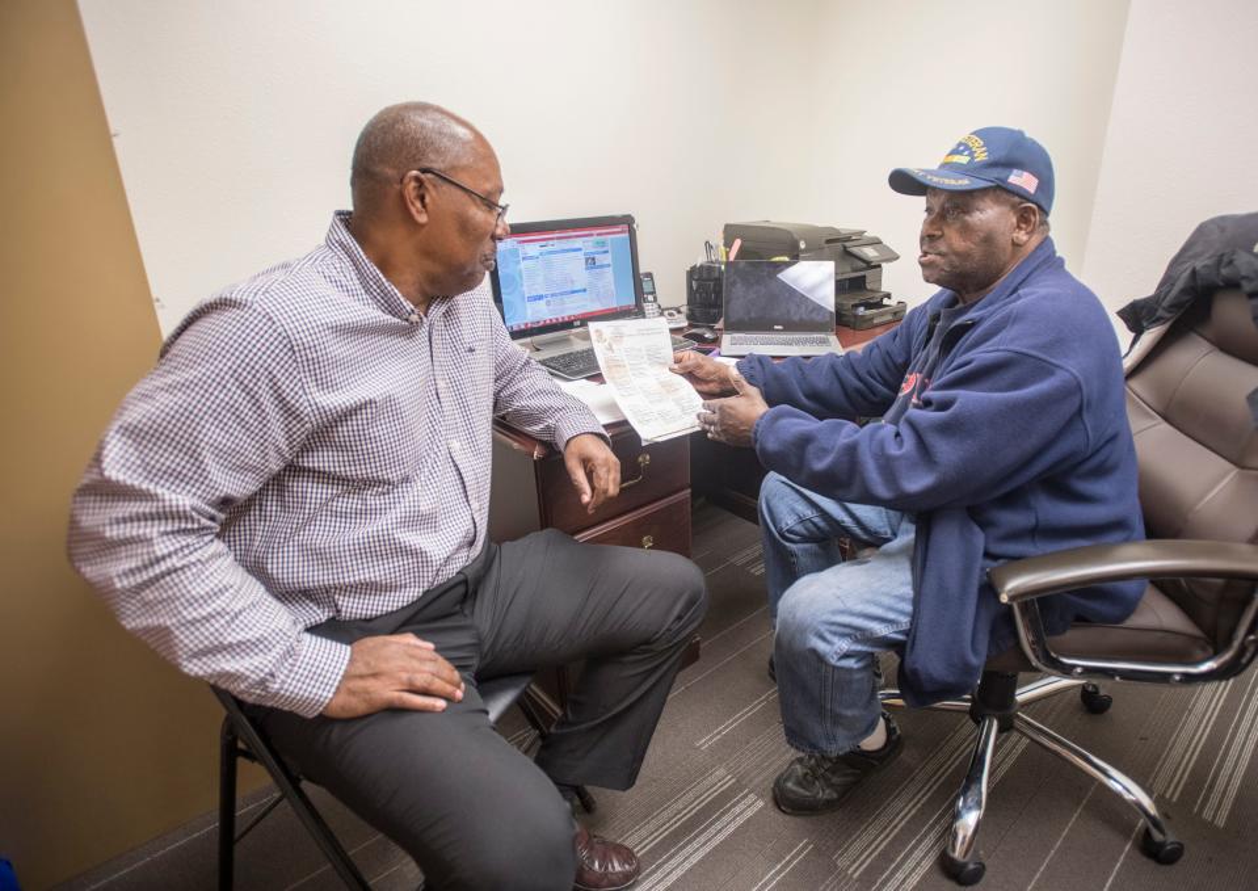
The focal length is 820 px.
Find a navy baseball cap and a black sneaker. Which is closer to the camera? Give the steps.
Navy baseball cap: pixel (985, 168), depth ≈ 124.7 cm
Black sneaker: pixel (831, 776), depth ≈ 142.7 cm
Depths: 124.7 < 142.7
Answer: navy baseball cap
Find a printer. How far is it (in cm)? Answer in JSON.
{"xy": [828, 246], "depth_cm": 194.8}
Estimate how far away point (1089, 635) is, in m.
1.18
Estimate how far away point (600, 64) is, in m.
1.88
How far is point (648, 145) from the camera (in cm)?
203.6
